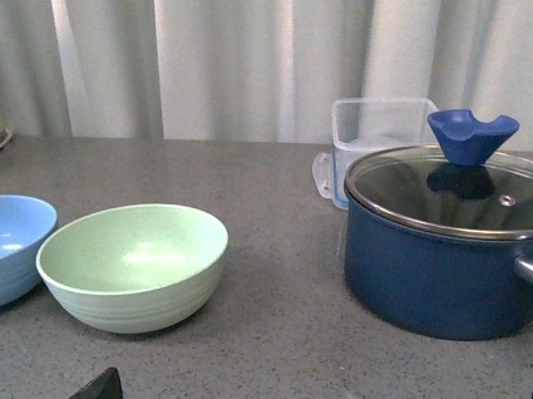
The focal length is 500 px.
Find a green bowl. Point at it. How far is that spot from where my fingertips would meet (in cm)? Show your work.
Where the fingertips would meet: pixel (315, 381), depth ≈ 10.0 cm
Green bowl: pixel (134, 269), depth ≈ 42.2 cm
Forward = object depth - fingertip depth = 42.2 - 10.0 = 32.2 cm
Right of the fingertips ≈ -12.8 cm
Down from the fingertips ≈ -2.3 cm
Distance = √(forward² + right² + down²) = √(32.2² + (-12.8)² + (-2.3)²) = 34.7 cm
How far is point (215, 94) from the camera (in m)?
0.751
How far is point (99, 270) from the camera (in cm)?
40.8
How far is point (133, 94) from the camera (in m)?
0.773
